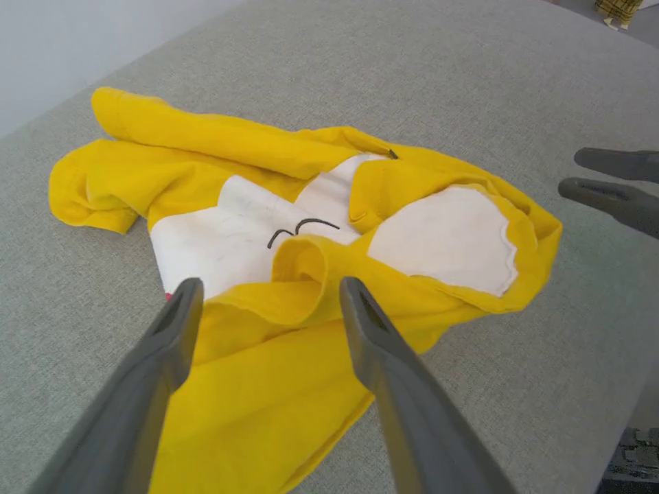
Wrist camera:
Relative to the camera, the spot at (530, 132) sits at a depth of 0.275 metres.
Of the spot at (427, 86) and the spot at (97, 132), the one nearer the lens is the spot at (97, 132).
From the viewpoint of this photo, the spot at (584, 424) is 0.193 metres away.
